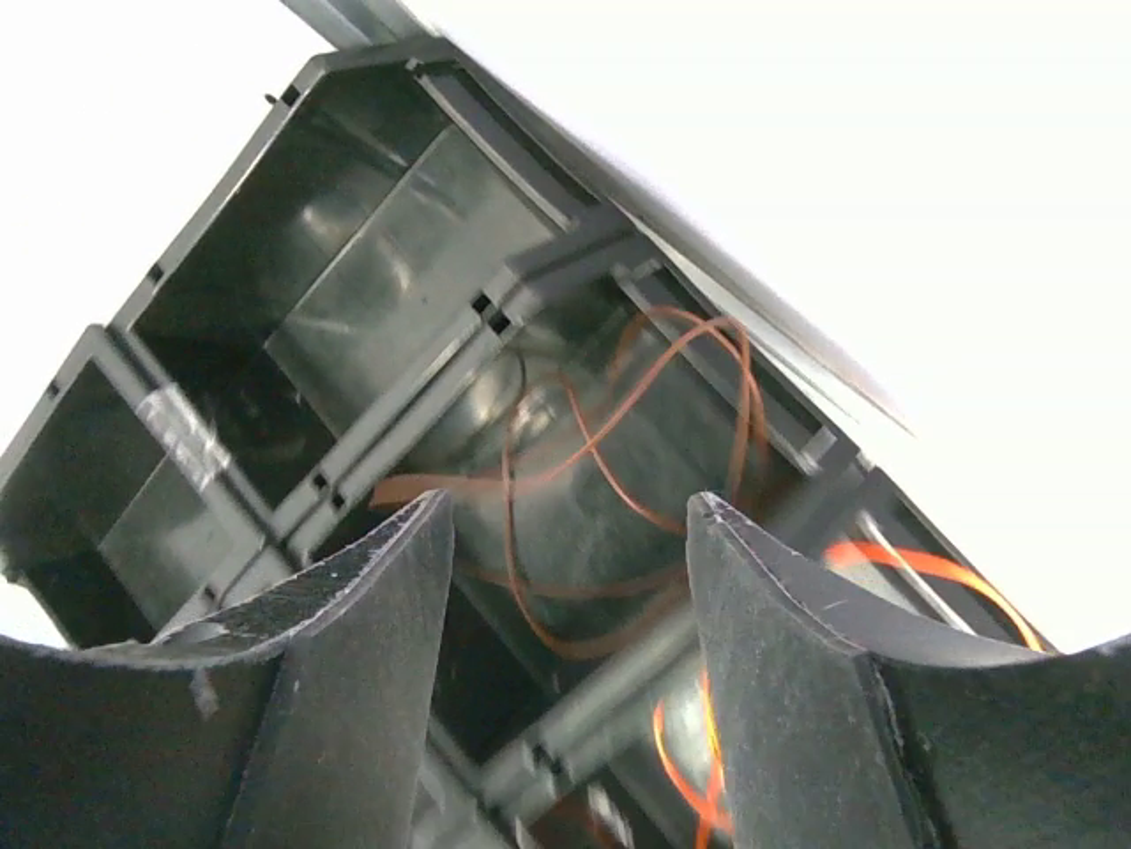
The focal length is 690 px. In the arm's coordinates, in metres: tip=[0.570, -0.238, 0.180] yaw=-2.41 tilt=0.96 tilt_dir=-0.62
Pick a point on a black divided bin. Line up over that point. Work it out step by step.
Black divided bin: pixel (119, 520)
Spot straight below the gripper: (679, 482)
Gap right in the picture: about -0.306 m
Gap up in the picture: about -0.022 m
Picture right, in the arm's axes = (cos(yaw), sin(yaw)) = (cos(-2.41), sin(-2.41)) = (-0.744, -0.668)
Picture up, in the arm's axes = (-sin(yaw), cos(yaw)) = (0.668, -0.744)
Move = gap right * picture right + gap up * picture up = -0.306 * (-0.744, -0.668) + (-0.022) * (0.668, -0.744) = (0.213, 0.221) m
New position = tip + move = (0.570, -0.238) + (0.213, 0.221) = (0.783, -0.017) m
Distance to move = sqrt(0.213^2 + 0.221^2) = 0.307 m
Lined up before the move (within 0.02 m)? 0.307 >= 0.02, so no
